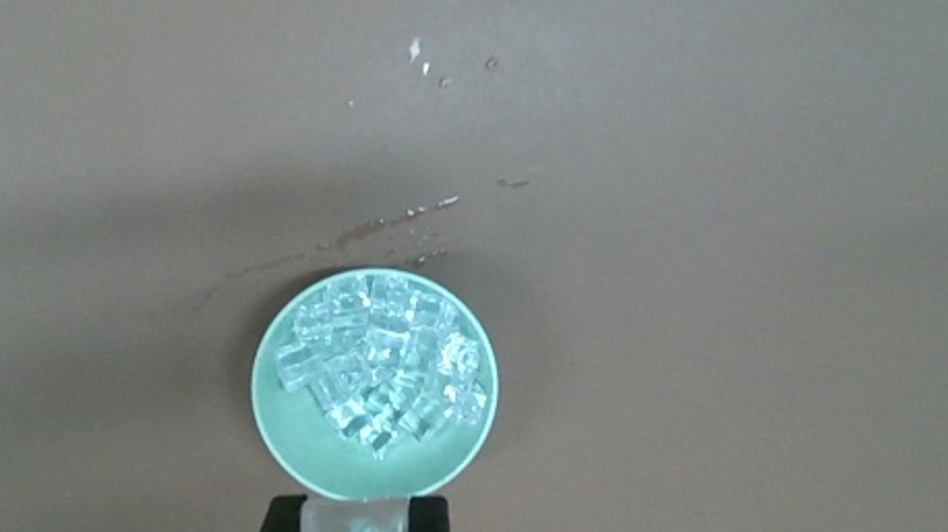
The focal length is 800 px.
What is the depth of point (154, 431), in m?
0.485
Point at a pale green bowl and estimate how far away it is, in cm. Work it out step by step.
Pixel: (330, 462)
Edge pixels: (253, 394), (494, 371)
Apparent size = √((494 - 253)² + (394 - 371)²) = 242 px
Actual size ≈ 13.2 cm
Depth = focal length × actual size / apparent size = 800 × 13.2 / 242 = 43.6 cm
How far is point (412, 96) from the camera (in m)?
0.463
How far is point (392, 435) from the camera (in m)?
0.461
